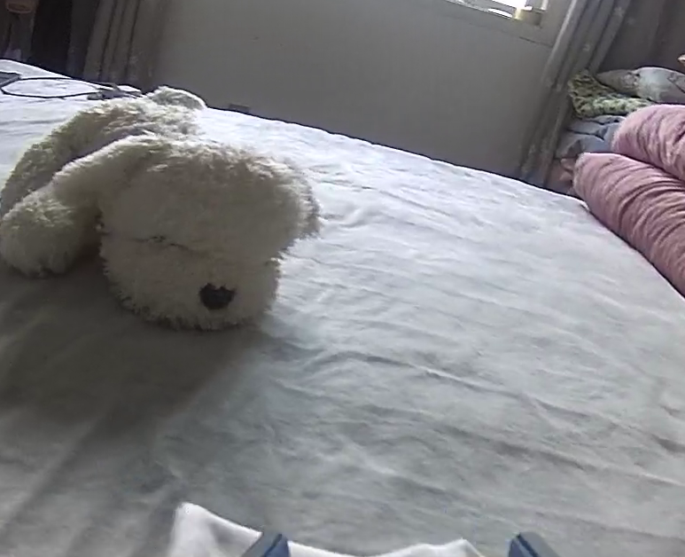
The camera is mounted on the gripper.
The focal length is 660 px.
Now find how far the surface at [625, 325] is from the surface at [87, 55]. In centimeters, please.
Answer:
225.5
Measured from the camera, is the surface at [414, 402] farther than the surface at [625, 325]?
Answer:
No
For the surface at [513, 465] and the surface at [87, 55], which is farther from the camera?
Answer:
surface at [87, 55]
